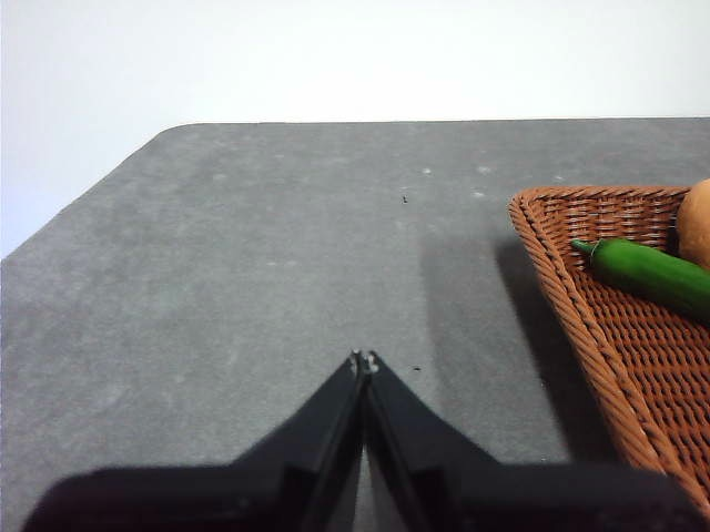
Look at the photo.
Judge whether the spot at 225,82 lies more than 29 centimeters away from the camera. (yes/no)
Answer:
Yes.
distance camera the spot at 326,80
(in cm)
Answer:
Depth: 70.0 centimeters.
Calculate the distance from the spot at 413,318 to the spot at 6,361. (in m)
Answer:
roughly 0.257 meters
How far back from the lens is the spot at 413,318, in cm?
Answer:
Maybe 34.1 centimeters.
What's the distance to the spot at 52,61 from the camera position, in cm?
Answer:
Roughly 69.9 centimeters.
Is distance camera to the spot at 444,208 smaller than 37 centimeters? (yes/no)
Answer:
No.
